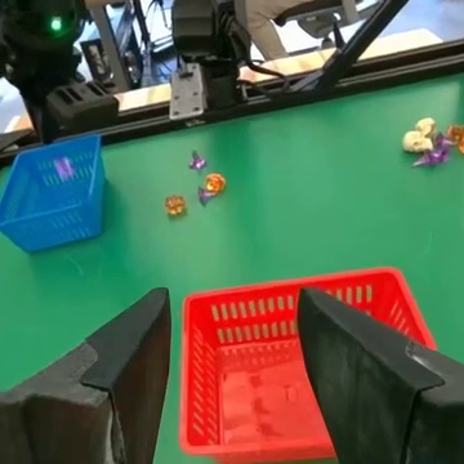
How far apart are the fingertips and the small translucent orange pumpkin trinket at column 174, row 201? A rough figure will do.
=> 38 cm
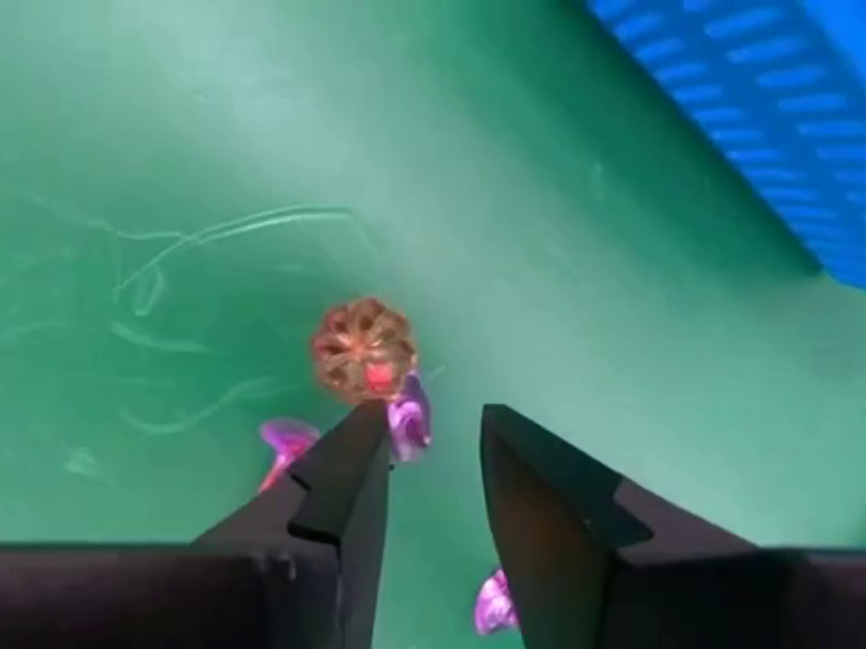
How far apart are the fingertips and the small translucent orange pumpkin trinket at column 350, row 379? A rough figure will do.
=> 3 cm
